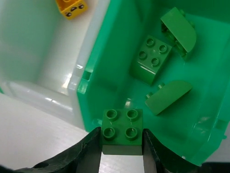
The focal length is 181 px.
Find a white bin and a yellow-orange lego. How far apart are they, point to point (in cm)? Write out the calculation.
White bin: pixel (32, 51), depth ≈ 23.0 cm
Yellow-orange lego: pixel (71, 7), depth ≈ 22.3 cm
Offset in the image plane ≈ 7.4 cm
Depth offset = 23.0 - 22.3 = 0.7 cm
Straight-line distance = √(offset in the image plane² + depth offset²) = √(7.4² + 0.7²) = 7.4 cm
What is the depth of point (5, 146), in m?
0.264
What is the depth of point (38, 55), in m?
0.242
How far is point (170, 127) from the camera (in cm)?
21.0
